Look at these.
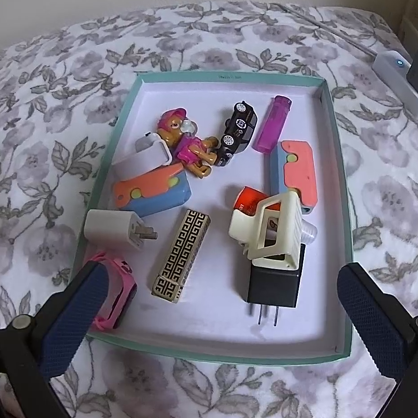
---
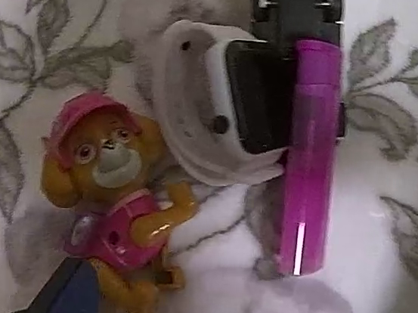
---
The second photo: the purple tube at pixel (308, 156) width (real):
1.7 centimeters
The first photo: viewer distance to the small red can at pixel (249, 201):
22.6 centimeters
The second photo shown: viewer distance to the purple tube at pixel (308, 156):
15.3 centimeters
